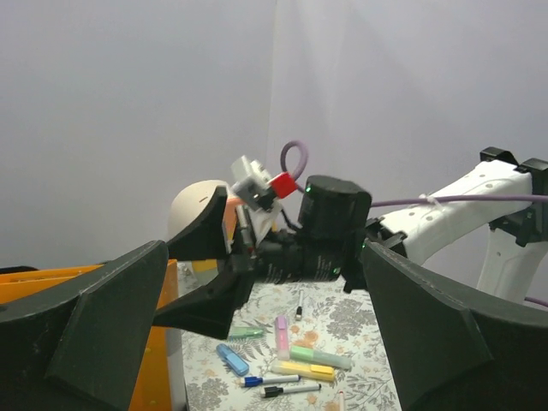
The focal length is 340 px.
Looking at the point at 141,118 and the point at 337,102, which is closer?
the point at 141,118

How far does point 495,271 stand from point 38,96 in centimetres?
85.7

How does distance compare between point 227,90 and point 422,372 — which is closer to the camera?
point 422,372

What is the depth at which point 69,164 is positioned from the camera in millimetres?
720

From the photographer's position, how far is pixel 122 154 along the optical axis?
80.2 centimetres

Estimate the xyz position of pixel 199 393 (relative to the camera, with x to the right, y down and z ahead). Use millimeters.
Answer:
(-117, 322, 581)

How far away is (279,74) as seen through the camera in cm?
107.2

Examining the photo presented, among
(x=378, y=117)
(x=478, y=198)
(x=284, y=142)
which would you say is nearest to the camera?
(x=478, y=198)

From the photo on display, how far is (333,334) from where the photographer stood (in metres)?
0.733

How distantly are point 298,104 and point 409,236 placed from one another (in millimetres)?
762

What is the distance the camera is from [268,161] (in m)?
1.189

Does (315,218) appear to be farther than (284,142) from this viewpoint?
No

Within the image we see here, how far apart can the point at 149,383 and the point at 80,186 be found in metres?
0.508

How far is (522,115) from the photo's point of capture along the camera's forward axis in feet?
2.247

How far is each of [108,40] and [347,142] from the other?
2.131 feet

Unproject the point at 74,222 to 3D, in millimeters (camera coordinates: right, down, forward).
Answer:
(-439, 31, 761)

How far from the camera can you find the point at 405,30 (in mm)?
797

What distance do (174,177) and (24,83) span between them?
39.5cm

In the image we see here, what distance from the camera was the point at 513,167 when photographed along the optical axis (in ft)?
1.334

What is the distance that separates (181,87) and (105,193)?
328 mm

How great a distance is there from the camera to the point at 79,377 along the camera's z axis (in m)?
0.082

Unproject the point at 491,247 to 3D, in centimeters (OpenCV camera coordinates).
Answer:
(33.1, 5.7, 48.9)

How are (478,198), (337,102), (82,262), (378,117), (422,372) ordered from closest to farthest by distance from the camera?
(422,372)
(478,198)
(82,262)
(378,117)
(337,102)
